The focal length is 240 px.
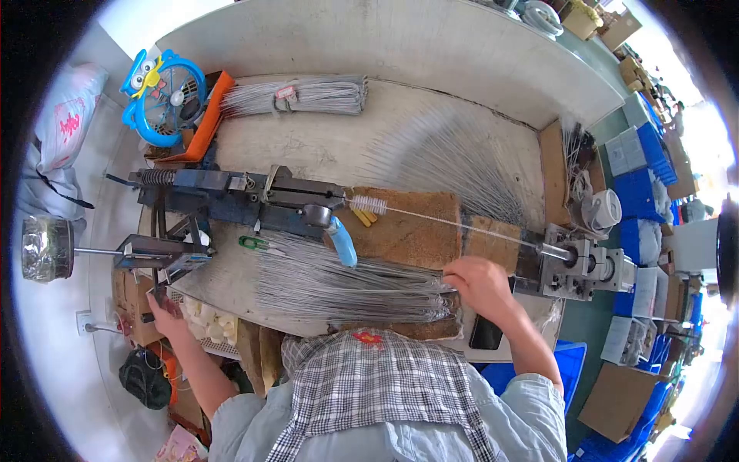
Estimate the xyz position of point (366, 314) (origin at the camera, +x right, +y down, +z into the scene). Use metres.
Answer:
(-0.016, 0.120, 0.424)

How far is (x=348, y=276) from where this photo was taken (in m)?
0.41

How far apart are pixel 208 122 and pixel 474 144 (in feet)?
2.01

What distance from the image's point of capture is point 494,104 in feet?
1.53

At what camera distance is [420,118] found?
1.387 feet

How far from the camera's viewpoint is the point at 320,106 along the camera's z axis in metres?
0.43

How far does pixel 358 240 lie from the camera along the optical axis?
399mm

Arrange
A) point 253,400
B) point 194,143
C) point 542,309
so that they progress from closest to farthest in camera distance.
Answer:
point 253,400
point 194,143
point 542,309

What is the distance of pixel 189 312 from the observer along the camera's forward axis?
600 millimetres

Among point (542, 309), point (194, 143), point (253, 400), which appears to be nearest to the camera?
point (253, 400)

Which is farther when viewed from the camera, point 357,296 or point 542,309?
point 542,309

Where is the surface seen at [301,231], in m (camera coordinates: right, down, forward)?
(-0.136, -0.034, 0.420)

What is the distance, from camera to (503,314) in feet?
0.94

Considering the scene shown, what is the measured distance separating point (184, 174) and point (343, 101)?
33.8 centimetres

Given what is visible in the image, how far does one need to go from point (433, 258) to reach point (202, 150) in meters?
0.56

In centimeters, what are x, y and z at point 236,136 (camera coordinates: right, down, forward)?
(-33.0, -27.0, 44.3)

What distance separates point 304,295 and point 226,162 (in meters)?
0.35

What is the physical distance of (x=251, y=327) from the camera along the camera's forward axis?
0.56 meters

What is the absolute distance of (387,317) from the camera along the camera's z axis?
0.42 meters

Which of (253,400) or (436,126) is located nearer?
(253,400)

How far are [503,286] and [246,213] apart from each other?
0.45 meters

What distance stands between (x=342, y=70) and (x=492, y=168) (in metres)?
0.43

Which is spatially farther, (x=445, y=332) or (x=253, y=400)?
(x=445, y=332)
